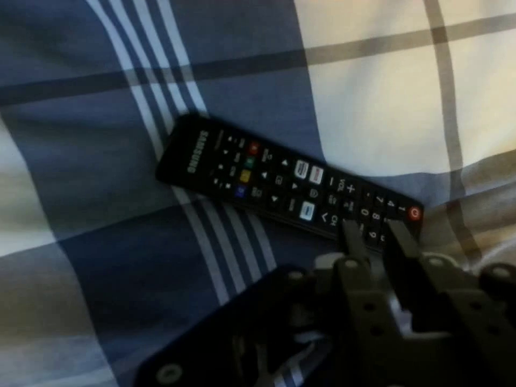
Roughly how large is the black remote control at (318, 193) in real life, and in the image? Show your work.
Physical span ≈ 15.8 cm
Opposite edges: (167, 143), (420, 228)
Apparent span = sqrt((420 - 167)^2 + (228 - 143)^2) = 267 px
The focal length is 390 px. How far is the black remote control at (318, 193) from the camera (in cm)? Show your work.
Distance from the camera = focal length * physical span / apparent span = 390 * 15.8 / 267 = 23.1 cm
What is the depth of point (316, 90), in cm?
21.6
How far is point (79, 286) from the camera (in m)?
0.199
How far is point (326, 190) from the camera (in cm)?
22.6
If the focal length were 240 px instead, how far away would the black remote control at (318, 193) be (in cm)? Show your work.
Distance from the camera = focal length * physical span / apparent span = 240 * 15.8 / 267 = 14.2 cm
